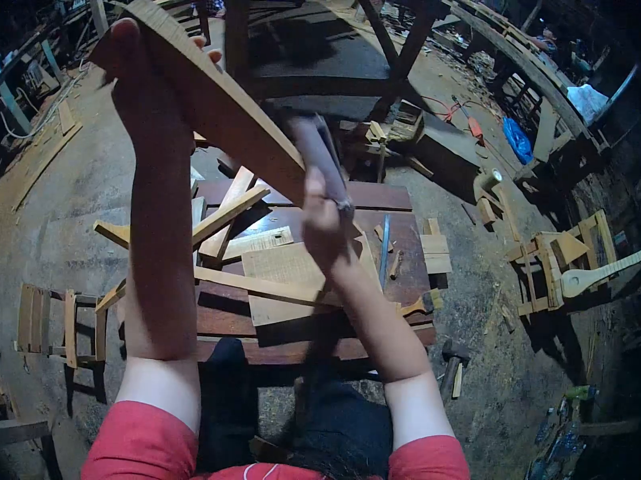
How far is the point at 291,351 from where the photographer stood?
528 mm

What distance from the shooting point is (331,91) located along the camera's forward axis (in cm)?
105.8

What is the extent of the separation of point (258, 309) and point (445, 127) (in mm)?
1016

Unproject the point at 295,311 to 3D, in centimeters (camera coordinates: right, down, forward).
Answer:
(-5.3, 15.5, 51.4)

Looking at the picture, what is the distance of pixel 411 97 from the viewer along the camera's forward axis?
124.5cm

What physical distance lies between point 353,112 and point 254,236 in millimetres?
738

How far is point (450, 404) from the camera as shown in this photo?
0.619 meters

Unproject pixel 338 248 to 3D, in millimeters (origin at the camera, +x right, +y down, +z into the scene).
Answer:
(19, 10, 268)

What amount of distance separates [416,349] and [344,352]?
12.39 inches

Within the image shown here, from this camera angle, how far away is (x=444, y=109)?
1.267 metres

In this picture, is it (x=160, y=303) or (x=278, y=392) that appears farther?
(x=278, y=392)

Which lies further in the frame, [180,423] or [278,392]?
[278,392]

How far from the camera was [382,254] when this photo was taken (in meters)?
0.671

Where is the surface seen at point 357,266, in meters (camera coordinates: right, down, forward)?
(0.044, 0.031, 0.284)

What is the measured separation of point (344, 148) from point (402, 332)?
29.76 inches

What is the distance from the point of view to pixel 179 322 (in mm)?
190

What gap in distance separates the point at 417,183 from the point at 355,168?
0.900 ft

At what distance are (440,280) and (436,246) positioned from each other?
14.3 centimetres

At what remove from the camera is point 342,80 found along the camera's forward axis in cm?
109.9

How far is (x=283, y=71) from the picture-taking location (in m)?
1.102
